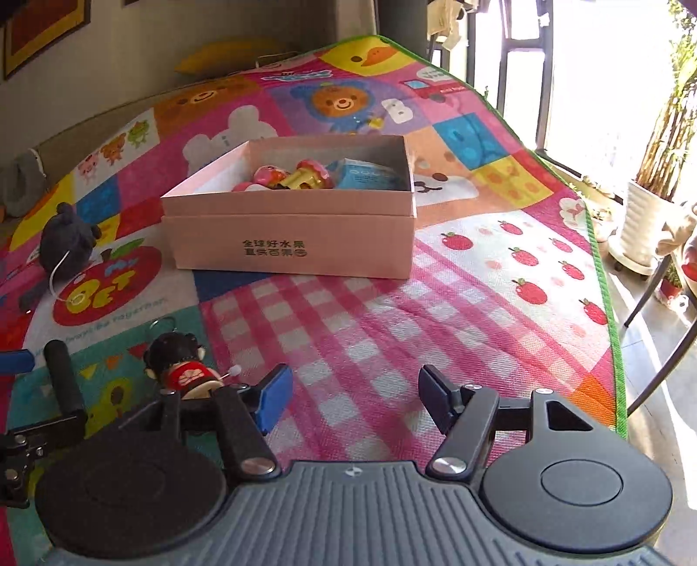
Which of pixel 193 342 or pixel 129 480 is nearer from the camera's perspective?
pixel 129 480

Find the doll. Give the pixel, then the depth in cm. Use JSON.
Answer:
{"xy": [187, 370], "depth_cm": 13.8}

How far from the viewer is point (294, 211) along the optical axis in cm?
21.3

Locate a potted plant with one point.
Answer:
(640, 226)

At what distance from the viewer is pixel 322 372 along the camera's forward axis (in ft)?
0.567

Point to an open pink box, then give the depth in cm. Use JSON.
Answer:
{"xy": [287, 244], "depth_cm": 22.7}

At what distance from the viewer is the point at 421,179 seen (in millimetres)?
410

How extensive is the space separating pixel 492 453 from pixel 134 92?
62.08 inches

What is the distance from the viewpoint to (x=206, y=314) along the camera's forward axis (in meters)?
0.212

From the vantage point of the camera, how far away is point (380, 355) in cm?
18.2

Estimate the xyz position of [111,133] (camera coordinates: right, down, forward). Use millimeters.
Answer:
(-917, -609, 864)

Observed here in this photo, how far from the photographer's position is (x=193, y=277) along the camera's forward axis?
0.812 feet

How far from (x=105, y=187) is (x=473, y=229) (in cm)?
55.0

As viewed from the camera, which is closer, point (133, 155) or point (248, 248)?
point (248, 248)

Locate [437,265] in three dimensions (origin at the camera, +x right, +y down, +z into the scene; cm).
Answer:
(6.6, -2.2, 25.1)

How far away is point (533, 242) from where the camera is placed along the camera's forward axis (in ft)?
0.984

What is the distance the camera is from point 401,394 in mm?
160

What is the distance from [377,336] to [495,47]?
3458mm

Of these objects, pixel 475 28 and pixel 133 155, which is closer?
pixel 133 155

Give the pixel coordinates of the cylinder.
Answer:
(65,374)

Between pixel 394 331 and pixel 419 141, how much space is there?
0.355m
